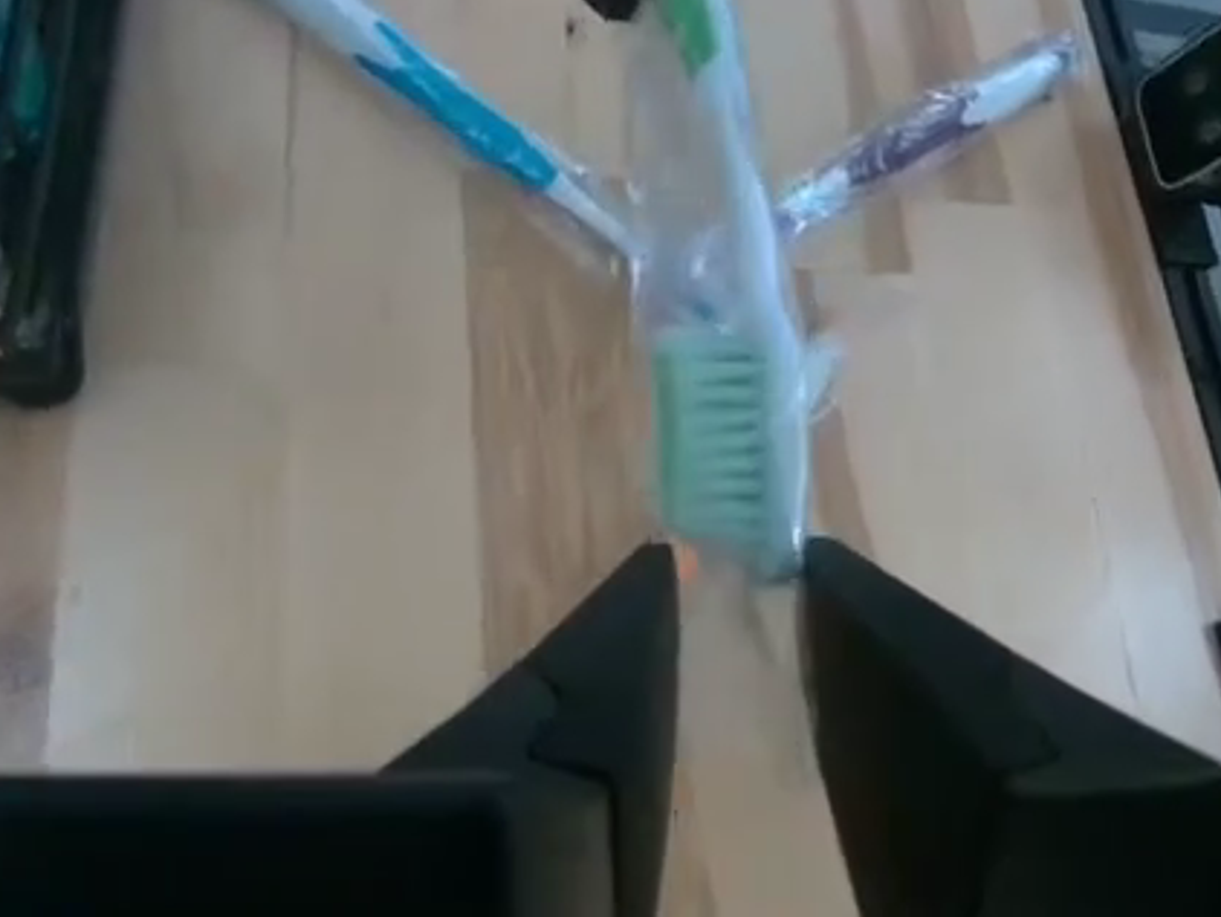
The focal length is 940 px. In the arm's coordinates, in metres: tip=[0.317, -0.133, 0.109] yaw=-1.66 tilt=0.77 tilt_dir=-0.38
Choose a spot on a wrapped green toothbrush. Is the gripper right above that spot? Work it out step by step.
Wrapped green toothbrush: at (719, 406)
Spot straight below the gripper: (743, 577)
Offset right in the image: about -0.006 m
Offset up in the image: about 0.016 m
Image right, in the arm's axes = (cos(yaw), sin(yaw)) = (cos(-1.66), sin(-1.66)) = (-0.089, -0.996)
Image up, in the arm's axes = (-sin(yaw), cos(yaw)) = (0.996, -0.089)
Move = offset right * image right + offset up * image up = -0.006 * (-0.089, -0.996) + 0.016 * (0.996, -0.089) = (0.016, 0.005) m
New position = tip + move = (0.317, -0.133) + (0.016, 0.005) = (0.333, -0.128) m
Length of the move = sqrt(0.016^2 + 0.005^2) = 0.017 m
Lined up (within 0.02 m)? 0.017 < 0.02, so yes
